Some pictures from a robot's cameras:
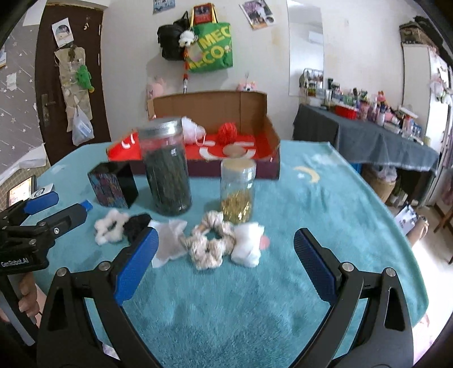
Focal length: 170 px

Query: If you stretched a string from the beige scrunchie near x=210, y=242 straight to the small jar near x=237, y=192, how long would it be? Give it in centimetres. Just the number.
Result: 6.4
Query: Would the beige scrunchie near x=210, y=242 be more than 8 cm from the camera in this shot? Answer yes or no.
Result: yes
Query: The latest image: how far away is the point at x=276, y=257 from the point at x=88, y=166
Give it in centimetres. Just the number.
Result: 52.1
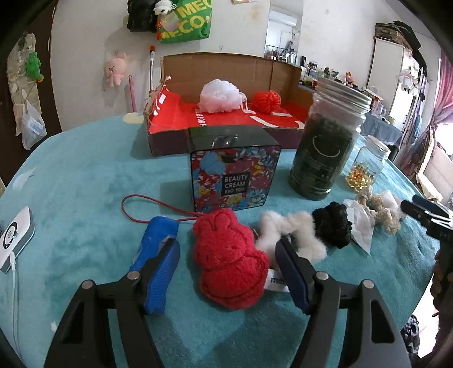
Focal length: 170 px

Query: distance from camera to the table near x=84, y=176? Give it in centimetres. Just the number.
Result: 17.9
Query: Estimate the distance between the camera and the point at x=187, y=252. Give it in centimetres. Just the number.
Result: 12.5
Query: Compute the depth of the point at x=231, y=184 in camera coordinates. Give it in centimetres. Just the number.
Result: 13.5
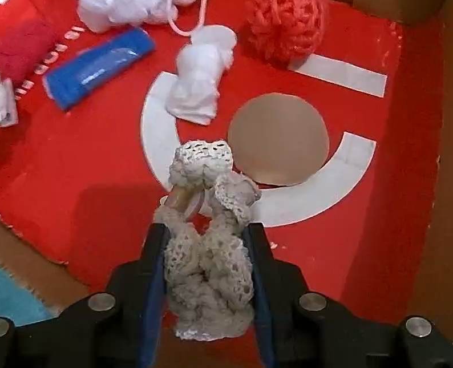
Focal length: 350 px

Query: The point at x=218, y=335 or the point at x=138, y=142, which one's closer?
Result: point at x=218, y=335
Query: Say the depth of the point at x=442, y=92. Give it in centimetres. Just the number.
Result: 16.4
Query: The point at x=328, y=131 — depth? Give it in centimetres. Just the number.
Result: 19.1
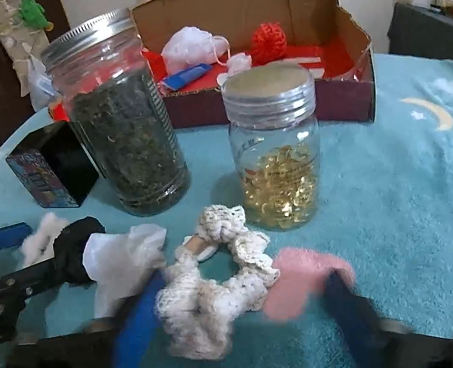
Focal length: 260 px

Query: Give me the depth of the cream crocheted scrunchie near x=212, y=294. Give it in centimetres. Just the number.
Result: 9.4
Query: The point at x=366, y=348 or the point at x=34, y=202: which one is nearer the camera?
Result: point at x=366, y=348
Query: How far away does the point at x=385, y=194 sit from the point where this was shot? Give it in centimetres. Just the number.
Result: 14.0
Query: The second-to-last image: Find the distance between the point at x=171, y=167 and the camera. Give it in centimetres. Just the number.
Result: 14.1
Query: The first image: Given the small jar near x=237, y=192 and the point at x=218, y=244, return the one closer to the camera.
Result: point at x=218, y=244
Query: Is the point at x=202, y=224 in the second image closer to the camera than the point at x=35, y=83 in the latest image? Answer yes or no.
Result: yes
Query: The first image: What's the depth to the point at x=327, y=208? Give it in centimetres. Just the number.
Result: 23.5
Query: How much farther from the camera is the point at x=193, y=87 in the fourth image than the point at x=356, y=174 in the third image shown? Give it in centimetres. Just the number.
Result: 14.9
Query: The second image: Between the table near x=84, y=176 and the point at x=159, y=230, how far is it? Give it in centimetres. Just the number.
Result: 16.6
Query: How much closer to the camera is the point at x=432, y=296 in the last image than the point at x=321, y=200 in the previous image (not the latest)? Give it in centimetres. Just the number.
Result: 8.3
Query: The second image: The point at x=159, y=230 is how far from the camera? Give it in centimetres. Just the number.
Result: 12.1
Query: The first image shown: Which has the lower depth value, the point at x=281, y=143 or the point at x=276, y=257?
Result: point at x=276, y=257
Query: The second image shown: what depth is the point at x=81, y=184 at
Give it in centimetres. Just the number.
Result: 16.7
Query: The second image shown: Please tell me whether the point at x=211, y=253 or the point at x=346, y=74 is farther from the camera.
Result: point at x=346, y=74
